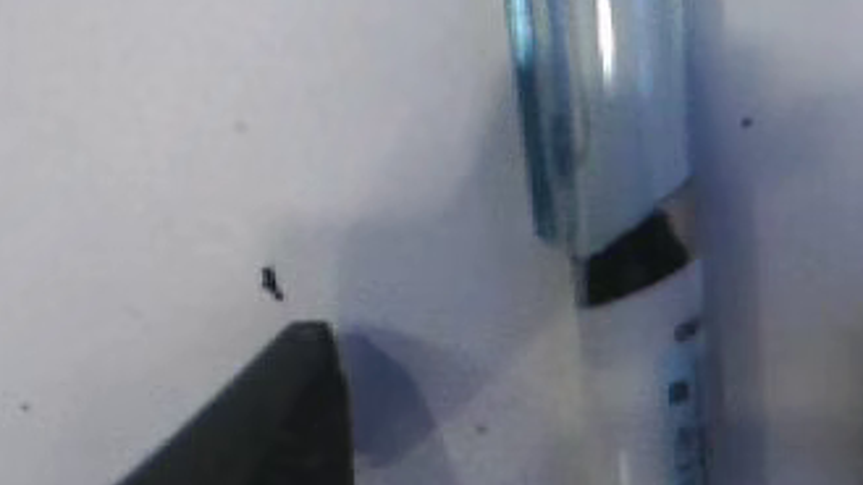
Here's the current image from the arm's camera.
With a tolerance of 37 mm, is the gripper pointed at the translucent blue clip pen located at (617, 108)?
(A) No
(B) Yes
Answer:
B
